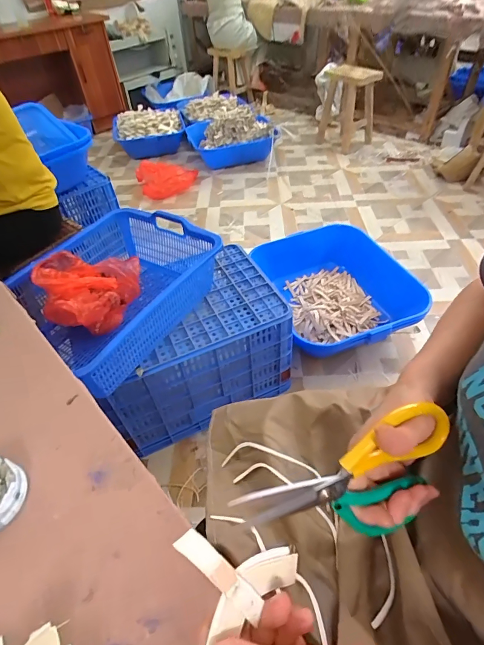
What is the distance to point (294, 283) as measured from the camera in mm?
1535

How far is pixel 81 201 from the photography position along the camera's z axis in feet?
5.297

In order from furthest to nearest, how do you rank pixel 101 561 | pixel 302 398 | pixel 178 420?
pixel 178 420, pixel 302 398, pixel 101 561

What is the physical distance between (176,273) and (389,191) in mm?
1593

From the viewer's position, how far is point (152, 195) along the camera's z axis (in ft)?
7.203

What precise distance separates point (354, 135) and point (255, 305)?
2.065 meters

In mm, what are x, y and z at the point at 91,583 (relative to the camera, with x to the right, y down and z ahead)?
(-131, 227, 311)

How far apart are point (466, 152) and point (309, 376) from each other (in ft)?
5.755

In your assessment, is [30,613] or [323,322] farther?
[323,322]

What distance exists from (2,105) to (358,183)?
1896 mm

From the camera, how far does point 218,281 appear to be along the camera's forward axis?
3.570 ft

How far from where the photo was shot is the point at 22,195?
858 mm

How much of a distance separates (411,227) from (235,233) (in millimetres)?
904

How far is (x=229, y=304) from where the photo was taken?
1022 mm

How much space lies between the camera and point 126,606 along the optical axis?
299 mm

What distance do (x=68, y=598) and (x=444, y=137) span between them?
2.811 metres

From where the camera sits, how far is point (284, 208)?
2.049m

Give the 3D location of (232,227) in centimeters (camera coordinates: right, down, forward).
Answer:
(-5.2, -52.2, 197.0)

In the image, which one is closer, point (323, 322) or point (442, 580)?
point (442, 580)

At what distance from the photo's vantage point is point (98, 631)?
0.289m

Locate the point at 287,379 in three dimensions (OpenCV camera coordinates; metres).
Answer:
(0.152, 0.191, 1.204)

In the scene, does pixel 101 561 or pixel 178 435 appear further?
pixel 178 435

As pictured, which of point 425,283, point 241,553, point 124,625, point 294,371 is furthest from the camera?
point 425,283
